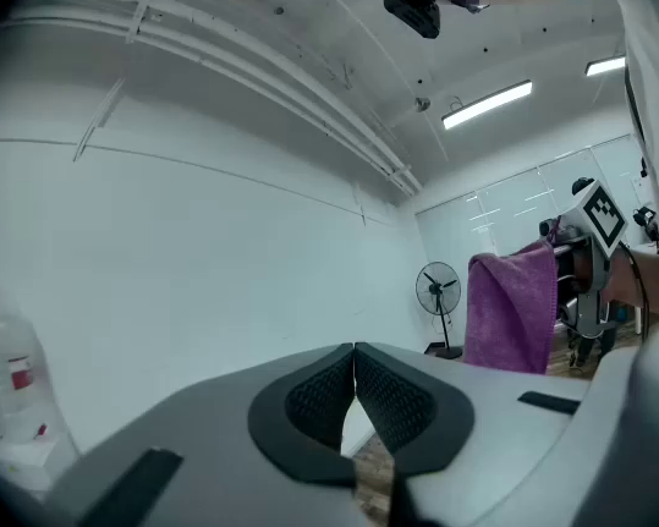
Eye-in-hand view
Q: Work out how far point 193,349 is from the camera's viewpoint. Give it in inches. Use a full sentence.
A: Measured from the camera, point 193,349 is 29.7 in away.
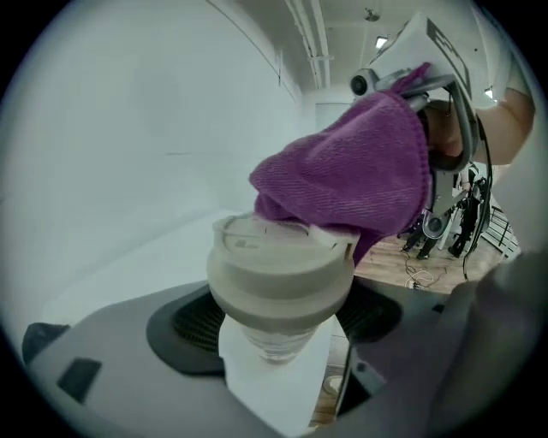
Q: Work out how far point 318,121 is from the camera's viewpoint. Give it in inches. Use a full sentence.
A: Measured from the camera, point 318,121 is 92.1 in away.
